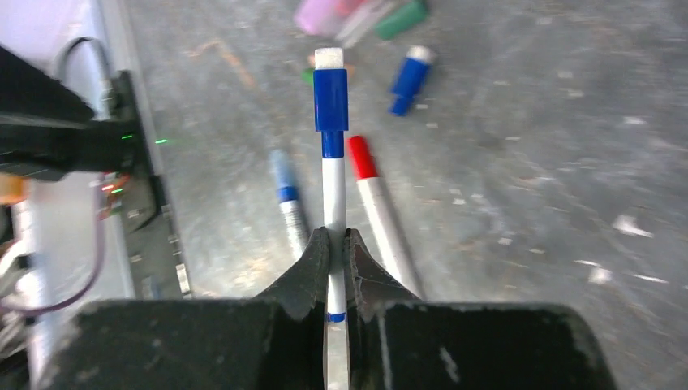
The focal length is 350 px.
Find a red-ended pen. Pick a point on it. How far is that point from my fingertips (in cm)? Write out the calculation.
Where the fingertips would meet: pixel (338, 235), depth ≈ 15.0 cm
Red-ended pen: pixel (390, 240), depth ≈ 21.5 cm
Ahead = object depth - fingertip depth = 21.5 - 15.0 = 6.5 cm
Right of the fingertips ≈ 3.1 cm
Down from the fingertips ≈ 1.0 cm
Straight-line distance = √(ahead² + right² + down²) = √(6.5² + 3.1² + 1.0²) = 7.3 cm
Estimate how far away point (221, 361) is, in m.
0.031
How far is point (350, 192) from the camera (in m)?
0.241
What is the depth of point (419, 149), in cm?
21.1
